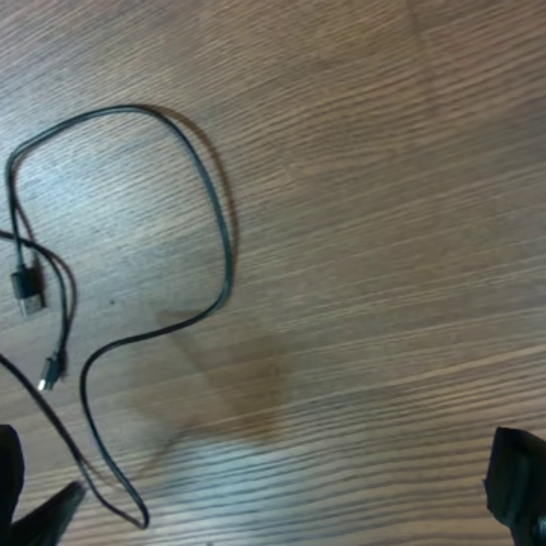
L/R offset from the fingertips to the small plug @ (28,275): 0.148 meters to the left
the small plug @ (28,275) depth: 0.305 meters
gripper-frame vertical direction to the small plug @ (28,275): down
